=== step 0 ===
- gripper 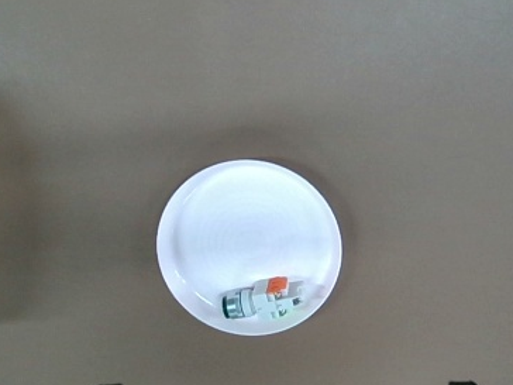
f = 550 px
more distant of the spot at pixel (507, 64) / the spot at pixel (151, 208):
spot at pixel (151, 208)
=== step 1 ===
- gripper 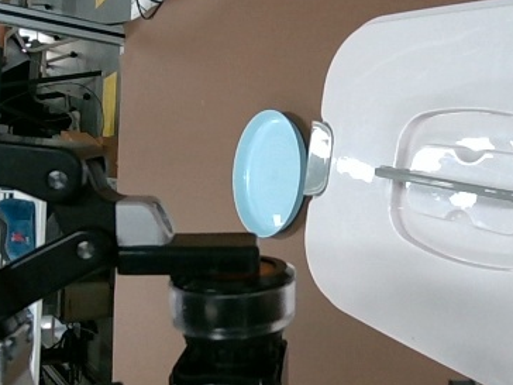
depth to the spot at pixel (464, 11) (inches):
13.3
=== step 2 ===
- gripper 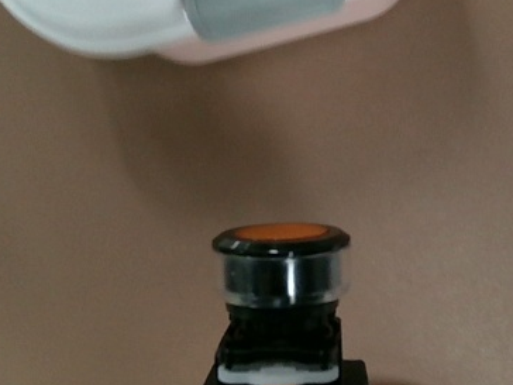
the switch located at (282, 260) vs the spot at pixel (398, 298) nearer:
switch located at (282, 260)
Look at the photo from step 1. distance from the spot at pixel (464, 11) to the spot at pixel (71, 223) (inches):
10.6
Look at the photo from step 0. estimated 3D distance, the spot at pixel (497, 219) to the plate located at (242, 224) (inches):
10.0
